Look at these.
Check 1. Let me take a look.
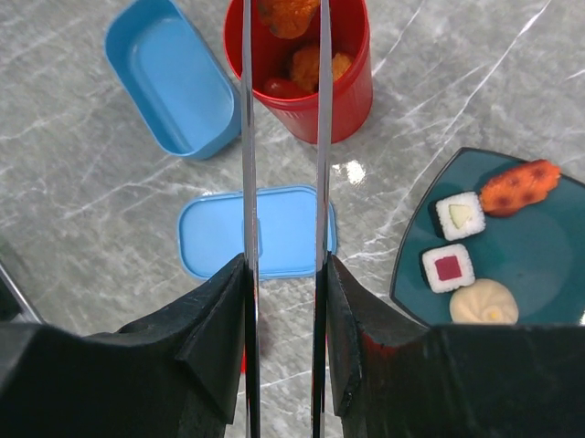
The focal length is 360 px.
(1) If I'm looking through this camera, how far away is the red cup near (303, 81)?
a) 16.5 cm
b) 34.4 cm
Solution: b) 34.4 cm
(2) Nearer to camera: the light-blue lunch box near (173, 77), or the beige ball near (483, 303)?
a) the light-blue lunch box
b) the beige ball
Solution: b) the beige ball
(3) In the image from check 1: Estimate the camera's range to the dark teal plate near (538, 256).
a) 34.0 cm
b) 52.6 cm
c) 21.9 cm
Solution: a) 34.0 cm
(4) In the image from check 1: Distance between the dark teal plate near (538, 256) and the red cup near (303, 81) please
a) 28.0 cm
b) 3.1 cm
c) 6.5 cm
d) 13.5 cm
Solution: a) 28.0 cm
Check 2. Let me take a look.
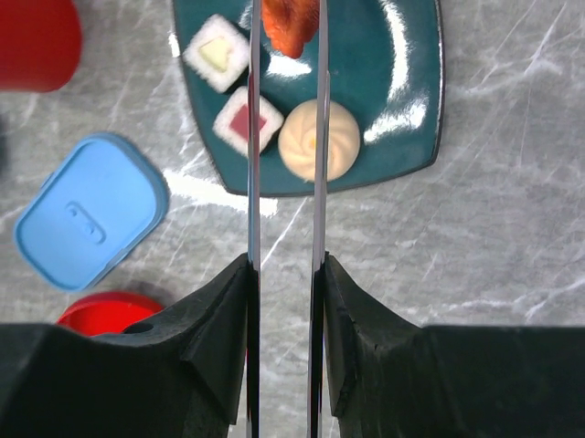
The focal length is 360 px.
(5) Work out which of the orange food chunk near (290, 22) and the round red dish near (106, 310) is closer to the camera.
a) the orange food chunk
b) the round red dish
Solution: a) the orange food chunk
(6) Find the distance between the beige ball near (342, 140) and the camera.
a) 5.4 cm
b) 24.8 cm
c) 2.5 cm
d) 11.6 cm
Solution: b) 24.8 cm
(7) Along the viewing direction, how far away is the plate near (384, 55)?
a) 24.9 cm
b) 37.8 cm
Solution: a) 24.9 cm
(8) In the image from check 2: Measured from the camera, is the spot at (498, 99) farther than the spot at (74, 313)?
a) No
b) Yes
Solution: a) No
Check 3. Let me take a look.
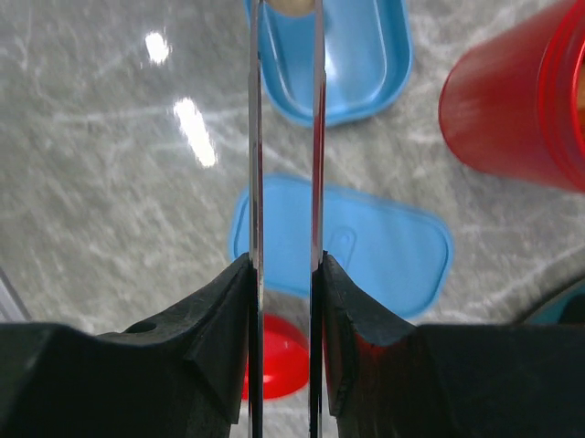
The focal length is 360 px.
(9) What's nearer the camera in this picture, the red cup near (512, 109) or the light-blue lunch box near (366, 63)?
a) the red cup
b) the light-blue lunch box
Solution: a) the red cup
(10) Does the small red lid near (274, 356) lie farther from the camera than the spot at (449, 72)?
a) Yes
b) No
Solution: a) Yes
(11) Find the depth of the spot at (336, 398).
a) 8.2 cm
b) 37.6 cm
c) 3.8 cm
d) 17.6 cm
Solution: a) 8.2 cm
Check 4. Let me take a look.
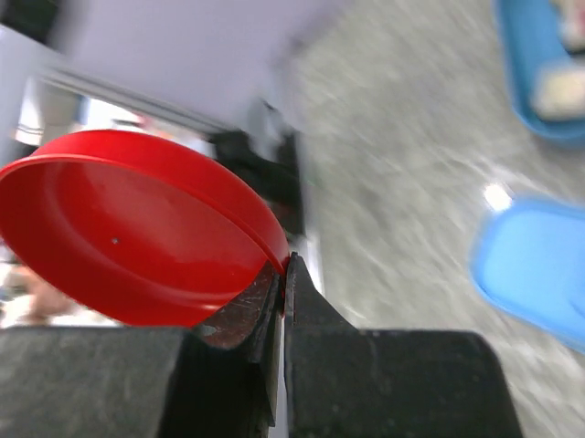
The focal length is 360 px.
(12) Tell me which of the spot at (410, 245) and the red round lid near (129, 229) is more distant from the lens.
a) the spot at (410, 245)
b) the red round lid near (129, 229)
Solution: a) the spot at (410, 245)
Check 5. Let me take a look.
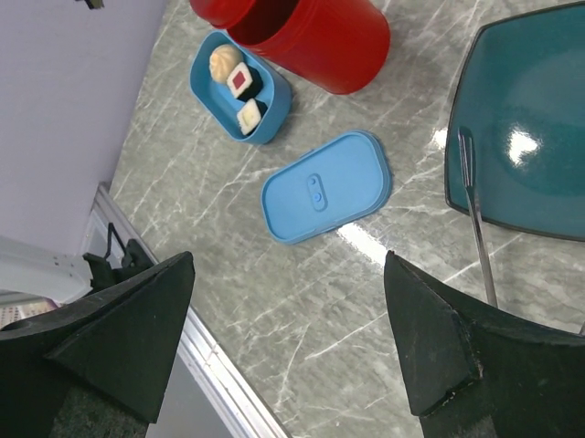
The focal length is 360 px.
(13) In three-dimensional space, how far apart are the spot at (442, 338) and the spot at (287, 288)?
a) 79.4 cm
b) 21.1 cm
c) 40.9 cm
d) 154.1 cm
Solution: c) 40.9 cm
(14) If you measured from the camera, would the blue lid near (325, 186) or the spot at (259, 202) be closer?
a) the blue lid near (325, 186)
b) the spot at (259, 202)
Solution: a) the blue lid near (325, 186)
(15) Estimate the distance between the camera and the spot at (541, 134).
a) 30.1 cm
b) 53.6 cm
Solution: a) 30.1 cm
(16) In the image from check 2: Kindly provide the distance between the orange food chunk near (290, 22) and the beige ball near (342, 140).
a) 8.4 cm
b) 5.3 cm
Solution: a) 8.4 cm
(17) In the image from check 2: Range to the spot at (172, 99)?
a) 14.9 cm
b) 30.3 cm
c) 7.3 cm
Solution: b) 30.3 cm
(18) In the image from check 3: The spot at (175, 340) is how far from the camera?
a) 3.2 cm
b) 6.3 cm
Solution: b) 6.3 cm
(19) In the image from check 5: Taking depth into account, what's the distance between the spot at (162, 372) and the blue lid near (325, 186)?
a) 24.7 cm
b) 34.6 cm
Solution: b) 34.6 cm
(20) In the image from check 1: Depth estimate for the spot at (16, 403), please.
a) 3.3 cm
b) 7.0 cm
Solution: a) 3.3 cm
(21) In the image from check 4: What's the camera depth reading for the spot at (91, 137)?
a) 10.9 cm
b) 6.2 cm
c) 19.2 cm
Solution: a) 10.9 cm
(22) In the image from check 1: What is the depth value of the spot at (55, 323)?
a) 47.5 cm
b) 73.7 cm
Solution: a) 47.5 cm
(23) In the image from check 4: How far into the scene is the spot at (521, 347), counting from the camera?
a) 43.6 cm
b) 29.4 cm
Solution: b) 29.4 cm
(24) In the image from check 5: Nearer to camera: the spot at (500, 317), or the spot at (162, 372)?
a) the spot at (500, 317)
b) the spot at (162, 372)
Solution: a) the spot at (500, 317)
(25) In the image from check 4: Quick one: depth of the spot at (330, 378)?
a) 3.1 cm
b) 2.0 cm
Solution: a) 3.1 cm
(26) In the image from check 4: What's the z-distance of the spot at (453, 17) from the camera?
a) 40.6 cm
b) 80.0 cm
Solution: a) 40.6 cm
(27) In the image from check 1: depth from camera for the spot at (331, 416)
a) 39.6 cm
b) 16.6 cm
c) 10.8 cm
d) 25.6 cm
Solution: a) 39.6 cm
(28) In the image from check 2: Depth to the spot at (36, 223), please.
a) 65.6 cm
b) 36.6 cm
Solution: b) 36.6 cm
